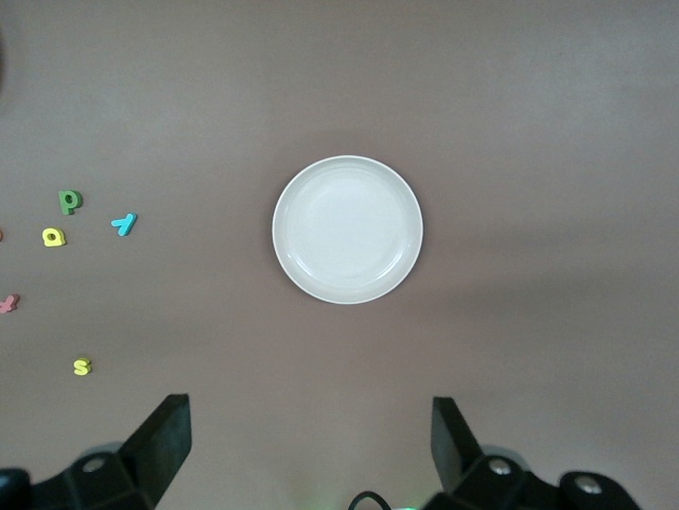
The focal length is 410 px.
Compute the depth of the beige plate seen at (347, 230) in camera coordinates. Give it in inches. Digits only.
22.1

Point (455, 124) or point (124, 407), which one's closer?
point (455, 124)

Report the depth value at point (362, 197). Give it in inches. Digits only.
21.6

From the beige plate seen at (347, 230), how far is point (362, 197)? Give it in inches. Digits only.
1.9

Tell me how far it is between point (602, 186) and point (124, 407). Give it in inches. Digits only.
30.2

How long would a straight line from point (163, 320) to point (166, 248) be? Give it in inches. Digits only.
4.3

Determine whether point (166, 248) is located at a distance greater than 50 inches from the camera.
No

